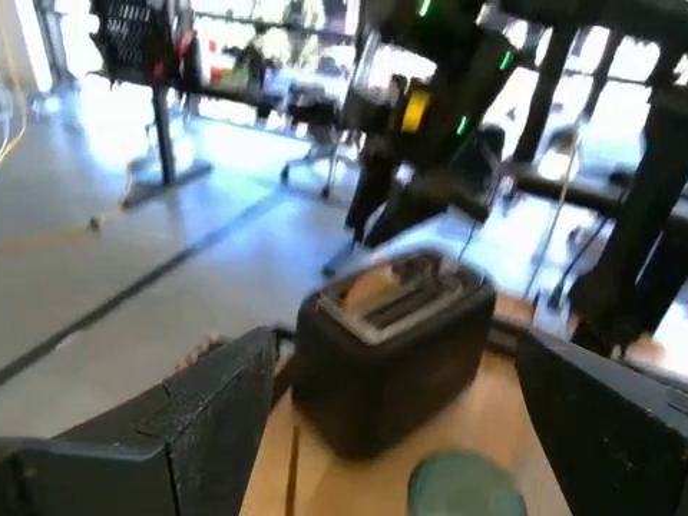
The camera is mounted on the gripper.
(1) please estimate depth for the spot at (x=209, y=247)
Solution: 2.53 m
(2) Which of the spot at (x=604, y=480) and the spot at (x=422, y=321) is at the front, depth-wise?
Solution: the spot at (x=604, y=480)
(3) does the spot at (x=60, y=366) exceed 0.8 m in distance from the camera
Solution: yes
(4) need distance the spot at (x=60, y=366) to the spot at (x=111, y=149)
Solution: 2.20 m
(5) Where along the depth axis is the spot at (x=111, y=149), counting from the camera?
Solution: 3.47 m
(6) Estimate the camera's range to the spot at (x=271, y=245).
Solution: 2.59 m
